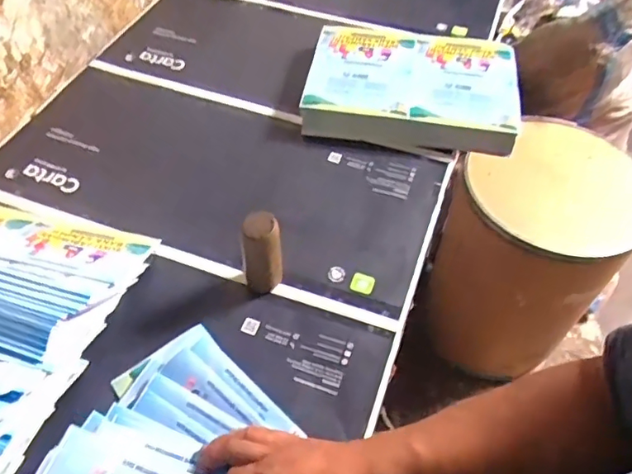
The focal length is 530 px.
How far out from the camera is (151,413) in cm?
51.1

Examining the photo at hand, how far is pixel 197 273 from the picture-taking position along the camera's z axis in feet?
2.080

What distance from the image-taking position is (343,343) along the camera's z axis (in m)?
0.567

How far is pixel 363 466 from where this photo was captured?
42.0cm

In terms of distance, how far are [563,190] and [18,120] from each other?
99.5 cm

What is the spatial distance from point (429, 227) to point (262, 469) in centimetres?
37.0

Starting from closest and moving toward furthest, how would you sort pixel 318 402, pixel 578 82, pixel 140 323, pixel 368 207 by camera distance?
pixel 318 402, pixel 140 323, pixel 368 207, pixel 578 82

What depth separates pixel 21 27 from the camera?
766 millimetres

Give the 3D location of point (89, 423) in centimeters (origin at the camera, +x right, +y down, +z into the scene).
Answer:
(-21.3, 17.5, 50.4)

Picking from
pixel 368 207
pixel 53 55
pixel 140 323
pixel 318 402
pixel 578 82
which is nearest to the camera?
pixel 318 402

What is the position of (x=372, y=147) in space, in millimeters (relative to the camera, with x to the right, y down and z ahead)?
(81, -129, 755)

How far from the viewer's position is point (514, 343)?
121.6 centimetres

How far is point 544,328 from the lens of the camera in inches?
45.56

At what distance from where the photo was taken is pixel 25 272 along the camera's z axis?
1.858 feet

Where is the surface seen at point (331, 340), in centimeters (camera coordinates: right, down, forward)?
(1.7, 11.2, 57.1)

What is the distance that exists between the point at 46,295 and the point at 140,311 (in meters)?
0.103

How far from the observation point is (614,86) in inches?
45.17

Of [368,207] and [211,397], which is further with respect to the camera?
[368,207]

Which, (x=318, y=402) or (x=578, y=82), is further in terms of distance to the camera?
(x=578, y=82)

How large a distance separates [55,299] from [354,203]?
37.4 centimetres

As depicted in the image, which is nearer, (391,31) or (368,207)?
(368,207)

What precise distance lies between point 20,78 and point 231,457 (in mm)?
642

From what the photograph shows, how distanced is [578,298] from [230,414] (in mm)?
819
